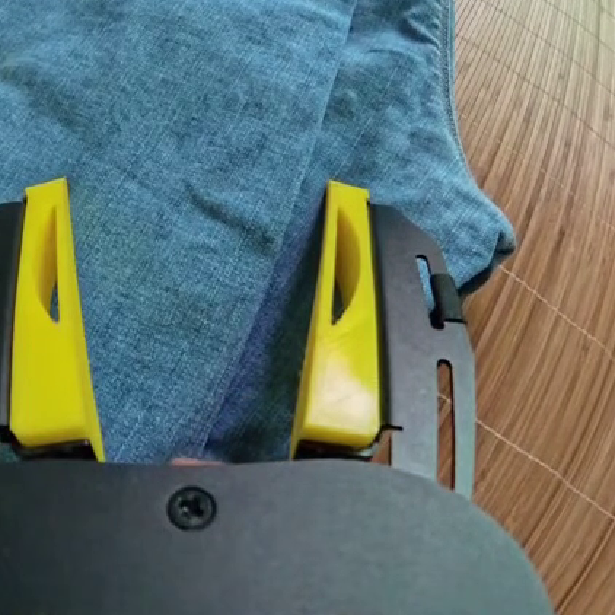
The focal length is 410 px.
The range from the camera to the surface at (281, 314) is 173 mm.
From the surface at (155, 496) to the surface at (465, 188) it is 177 mm.
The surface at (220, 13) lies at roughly 181 mm from the camera.
